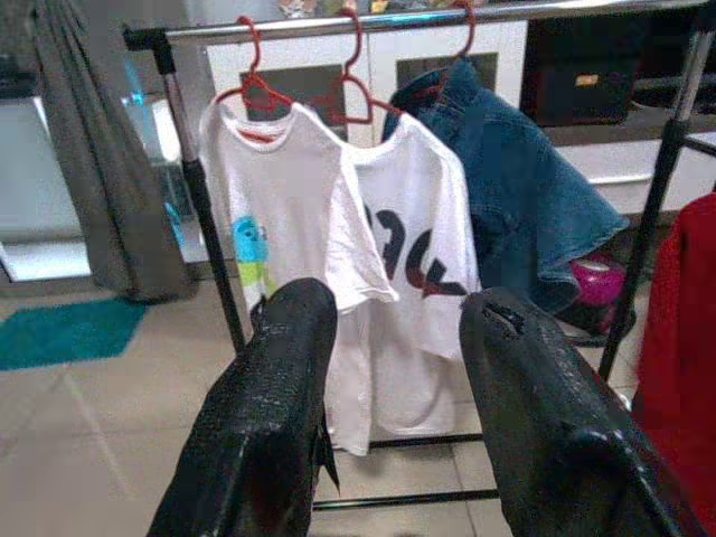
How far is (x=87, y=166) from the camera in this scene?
1.252m

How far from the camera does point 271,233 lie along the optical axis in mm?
667

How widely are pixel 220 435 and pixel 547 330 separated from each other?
5.3 cm

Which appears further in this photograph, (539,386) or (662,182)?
(662,182)

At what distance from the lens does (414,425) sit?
761mm

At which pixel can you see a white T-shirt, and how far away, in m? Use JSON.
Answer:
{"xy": [274, 213], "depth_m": 0.647}

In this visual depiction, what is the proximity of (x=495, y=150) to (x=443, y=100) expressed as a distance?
0.308ft

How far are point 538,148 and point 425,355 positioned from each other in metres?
0.319

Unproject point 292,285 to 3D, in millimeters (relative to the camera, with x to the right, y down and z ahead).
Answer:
(-15, 4, 96)

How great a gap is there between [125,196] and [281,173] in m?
0.906

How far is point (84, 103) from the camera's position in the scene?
3.959 feet

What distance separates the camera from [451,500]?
36.38 inches

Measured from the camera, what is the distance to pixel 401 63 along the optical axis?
1.031m

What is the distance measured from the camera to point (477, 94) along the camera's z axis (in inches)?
21.91

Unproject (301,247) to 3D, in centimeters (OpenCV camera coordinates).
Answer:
(-8.6, -2.9, 63.6)

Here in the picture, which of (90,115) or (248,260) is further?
(90,115)

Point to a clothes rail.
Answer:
(369, 19)

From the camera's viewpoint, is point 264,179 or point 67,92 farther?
point 67,92

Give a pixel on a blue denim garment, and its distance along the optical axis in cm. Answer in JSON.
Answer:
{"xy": [526, 189], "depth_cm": 56.0}

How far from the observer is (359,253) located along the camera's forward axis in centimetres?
53.8
